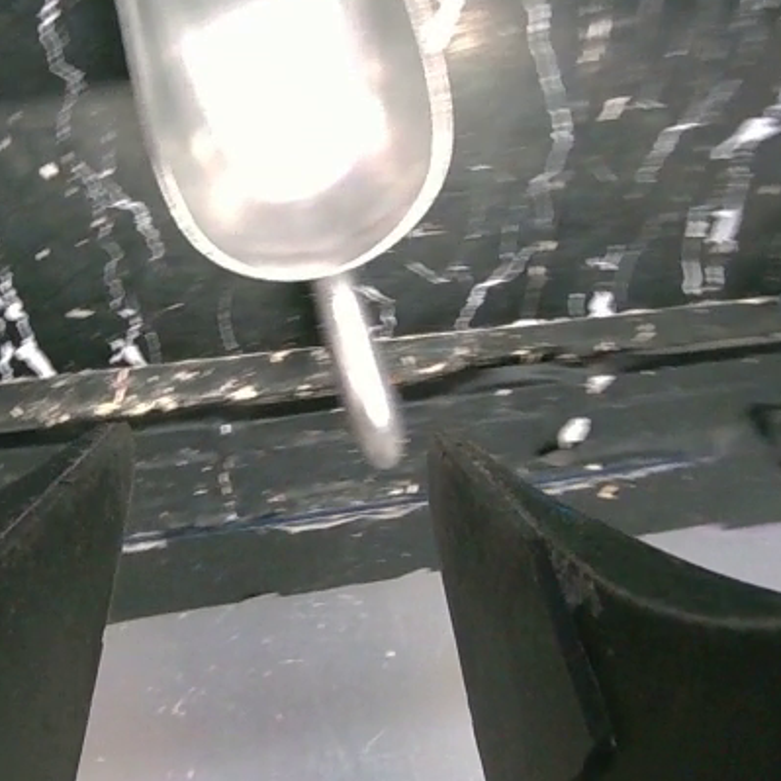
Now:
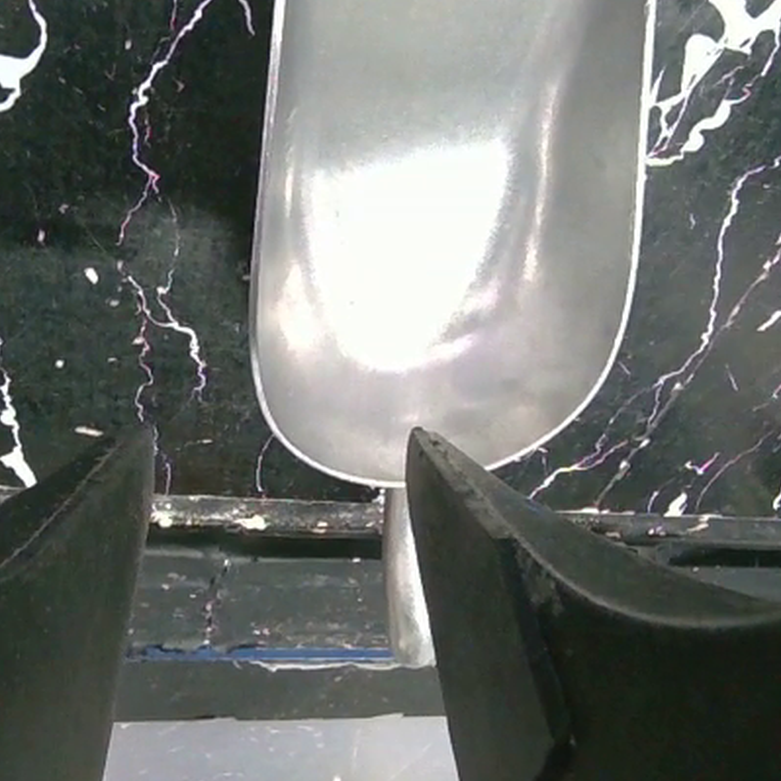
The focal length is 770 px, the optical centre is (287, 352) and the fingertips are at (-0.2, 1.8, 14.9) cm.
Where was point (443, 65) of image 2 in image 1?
out of view
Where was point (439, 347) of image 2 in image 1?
[331, 173]
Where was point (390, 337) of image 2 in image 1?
[289, 174]
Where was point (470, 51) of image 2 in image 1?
out of view
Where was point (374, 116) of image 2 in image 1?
out of view
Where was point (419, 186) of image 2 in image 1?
[273, 38]
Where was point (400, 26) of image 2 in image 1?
out of view
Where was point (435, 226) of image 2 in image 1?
[297, 69]
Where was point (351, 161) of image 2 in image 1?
[209, 28]
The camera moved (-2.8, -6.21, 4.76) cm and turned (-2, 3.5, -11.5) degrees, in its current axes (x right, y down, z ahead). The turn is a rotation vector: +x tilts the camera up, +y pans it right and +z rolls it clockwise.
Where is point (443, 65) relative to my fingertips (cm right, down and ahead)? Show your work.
Match in image 1: out of view, so can't triangulate
Depth by eye ~ 15.1 cm
Right of the camera = (x - centre x) * depth / focal length = (443 - 287) * 15.1 / 770 = 3.1 cm
Down from the camera = (y - centre y) * depth / focal length = (65 - 352) * 15.1 / 770 = -5.6 cm
From the fingertips = (right, down, depth) - fingertips = (3.1, -5.6, 15.1) - (-0.2, 1.8, 14.9) = (3.3, -7.4, 0.2) cm
Between the fingers? no
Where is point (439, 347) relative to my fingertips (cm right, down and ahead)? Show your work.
Match in image 1: (331, 173)
Lens distortion: small
Without the rotation = (331, 173) rotated by (2, -3.5, 11.5) degrees = (322, 153)
Parallax in y = 153 - 347 = -194 px
Pixels from centre = 153 - 352 = -199 px
Depth = (focal length * move down - pixels from centre * move ahead) / parallax = (770 * (-6.21) - (-199) * 4.76) / (-194) = (-4781.7 - (-947.24)) / (-194) = -3834.46 / (-194) = 19.8 cm
Right of the camera = (x - centre x) * depth / focal length = (439 - 287) * 19.8 / 770 = 3.9 cm
Down from the camera = (y - centre y) * depth / focal length = (347 - 352) * 19.8 / 770 = -0.1 cm
From the fingertips = (right, down, depth) - fingertips = (3.9, -0.1, 19.8) - (-0.2, 1.8, 14.9) = (4.1, -1.9, 4.9) cm
Between the fingers? no
